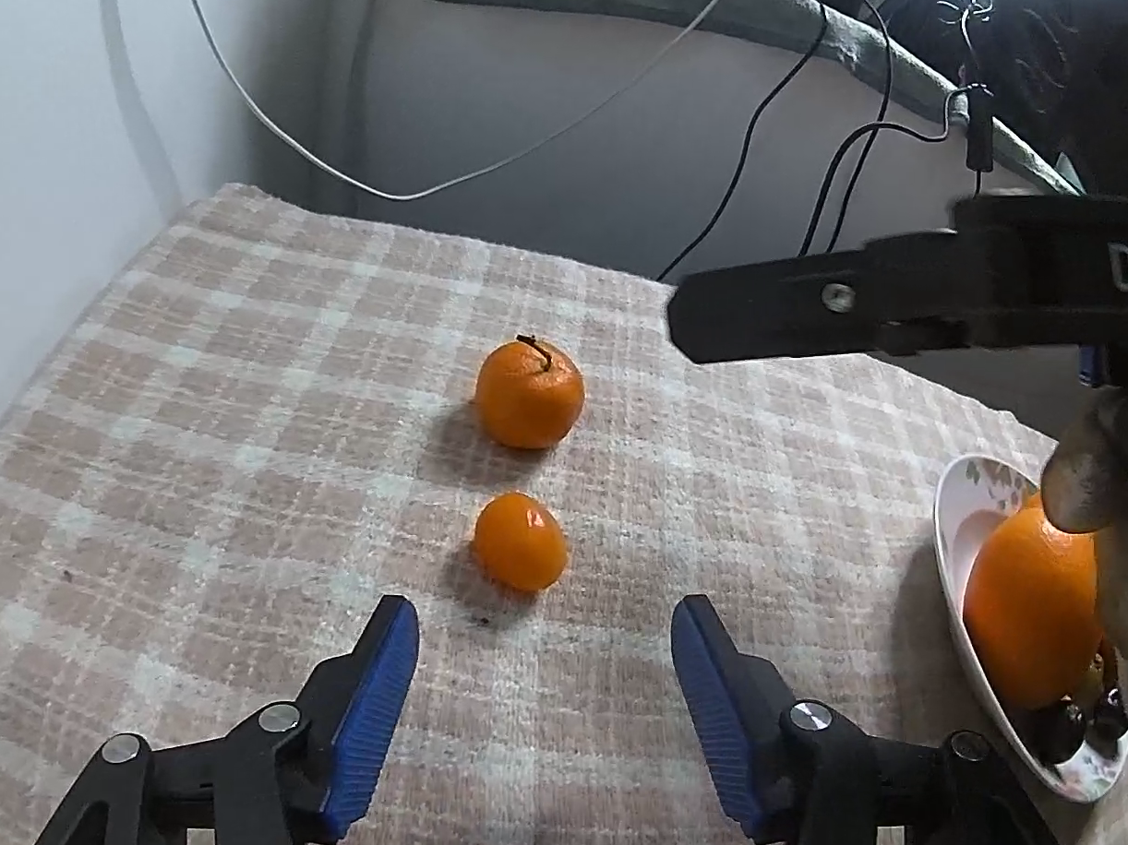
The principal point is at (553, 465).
Give me the signed offset of the smaller tangerine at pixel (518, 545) from the camera along each of the axes x right, y down, z forward, in cm.
-0.7, 2.3, 15.1
